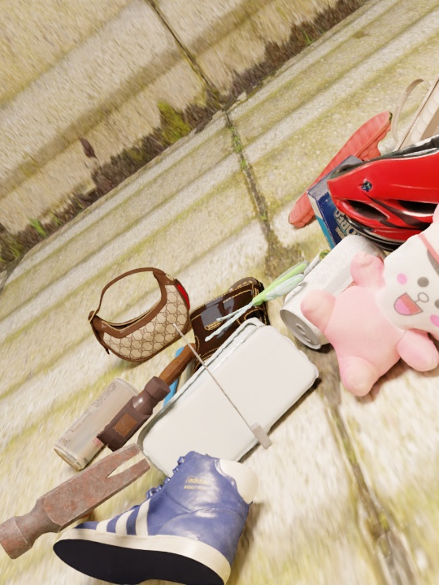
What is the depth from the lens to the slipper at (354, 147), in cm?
125.7
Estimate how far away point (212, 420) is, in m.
0.79
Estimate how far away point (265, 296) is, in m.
0.92
